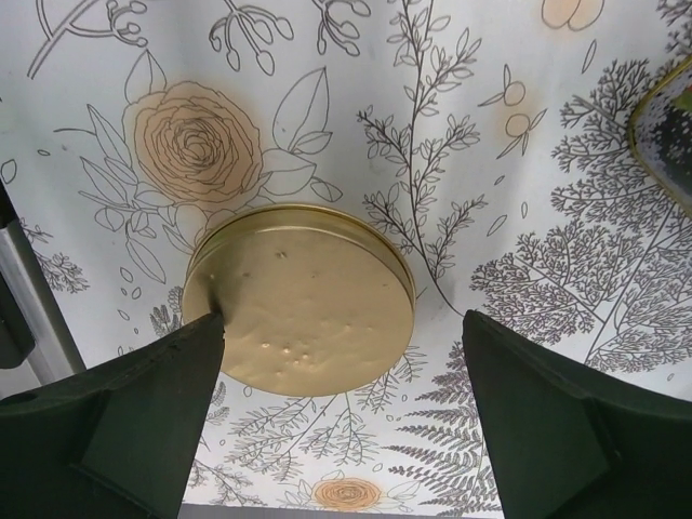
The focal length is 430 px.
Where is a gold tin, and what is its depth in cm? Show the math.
Location: (310, 291)
Edges: (187, 279), (413, 321)
Size in pixels = sqrt((413 - 187)**2 + (321 - 279)**2) = 230 px
Physical size ~ 7.9 cm
Distance = focal length * physical size / size in pixels = 430 * 7.9 / 230 = 14.8 cm
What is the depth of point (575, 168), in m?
0.13
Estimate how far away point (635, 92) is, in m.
0.11
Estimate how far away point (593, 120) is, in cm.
11.8
